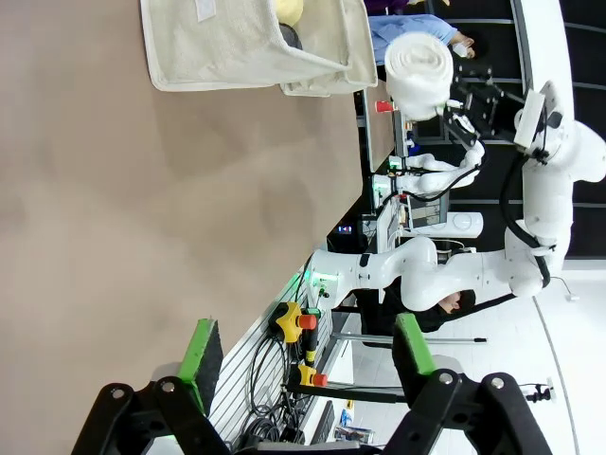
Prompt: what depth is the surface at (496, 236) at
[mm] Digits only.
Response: 4085

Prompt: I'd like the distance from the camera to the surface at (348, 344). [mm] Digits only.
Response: 1408

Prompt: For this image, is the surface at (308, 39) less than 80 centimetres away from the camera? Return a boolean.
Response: true

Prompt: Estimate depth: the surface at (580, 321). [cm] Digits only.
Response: 262.9

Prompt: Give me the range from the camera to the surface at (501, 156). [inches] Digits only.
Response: 144.1

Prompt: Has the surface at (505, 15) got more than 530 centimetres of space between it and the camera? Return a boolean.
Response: false

